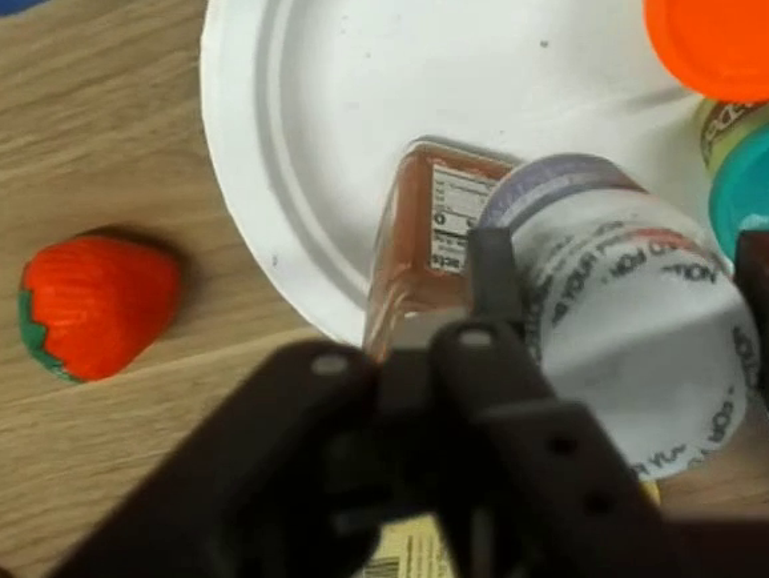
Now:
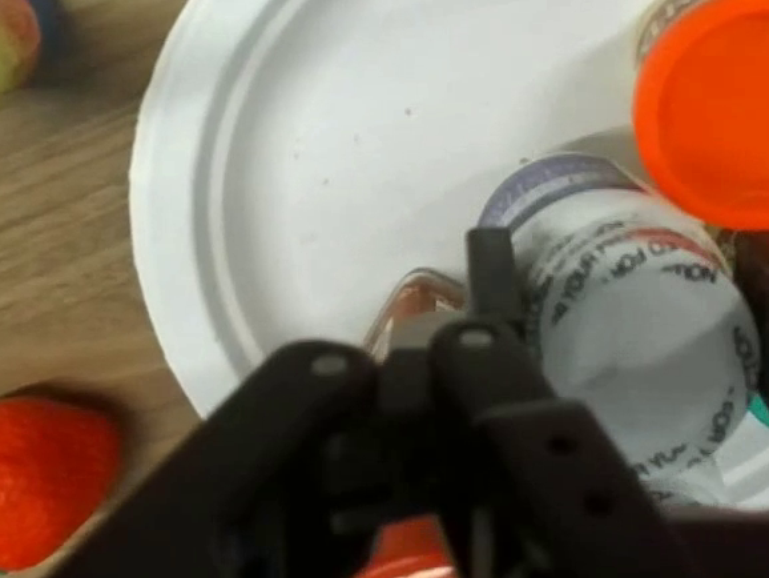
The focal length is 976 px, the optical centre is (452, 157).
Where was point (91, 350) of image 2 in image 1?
[155, 198]
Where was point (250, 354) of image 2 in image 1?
[299, 206]
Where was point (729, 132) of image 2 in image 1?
[724, 17]
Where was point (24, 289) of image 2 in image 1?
[98, 142]
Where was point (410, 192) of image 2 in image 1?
[442, 67]
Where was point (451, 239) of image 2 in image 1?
[476, 110]
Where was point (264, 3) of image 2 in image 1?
out of view
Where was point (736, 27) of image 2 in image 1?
out of view
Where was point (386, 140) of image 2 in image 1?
[423, 20]
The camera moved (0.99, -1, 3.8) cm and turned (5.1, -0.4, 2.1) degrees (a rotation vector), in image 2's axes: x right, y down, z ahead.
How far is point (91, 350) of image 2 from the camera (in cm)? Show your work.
Same point in image 1: (155, 198)
Lens distortion: small
Corrected for the turn = (155, 198) rotated by (-5.1, 0.4, -2.1) degrees = (163, 296)
Shift in x = 163 - 91 = 72 px
Pixels from centre = 163 - 452 = -289 px
Depth = (focal length × move right - pixels from centre × move ahead) / shift = (976 × 0.99 - (-289) × 3.8) / 72 = (966.24 - (-1098.2)) / 72 = 2064.44 / 72 = 28.7 cm
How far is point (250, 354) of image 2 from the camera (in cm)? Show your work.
Same point in image 1: (299, 206)
Lens distortion: small
Corrected for the turn = (299, 206) rotated by (-5.1, 0.4, -2.1) degrees = (308, 299)
Shift in x = 308 - 250 = 58 px
Pixels from centre = 308 - 452 = -144 px
Depth = (focal length × move right - pixels from centre × move ahead) / shift = (976 × 0.99 - (-144) × 3.8) / 58 = (966.24 - (-547.2)) / 58 = 1513.44 / 58 = 26.1 cm
